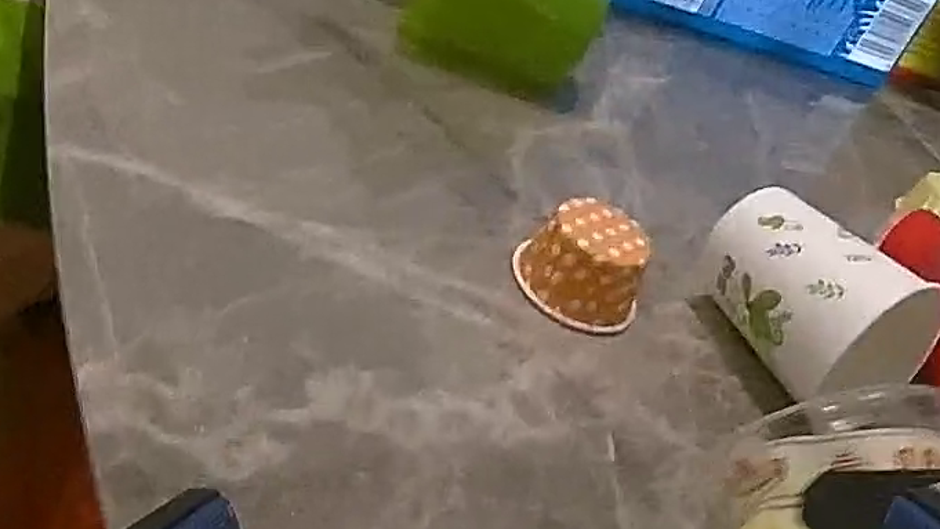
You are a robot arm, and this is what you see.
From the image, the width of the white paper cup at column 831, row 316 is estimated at 59 millimeters.
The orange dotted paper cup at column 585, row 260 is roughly 43 millimeters across.
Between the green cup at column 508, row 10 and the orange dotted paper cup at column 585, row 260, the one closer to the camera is the orange dotted paper cup.
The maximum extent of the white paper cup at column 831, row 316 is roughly 95 millimeters.
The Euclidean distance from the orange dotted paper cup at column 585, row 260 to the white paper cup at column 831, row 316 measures 87 millimeters.
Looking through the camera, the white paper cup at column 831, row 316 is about 349 millimeters away.
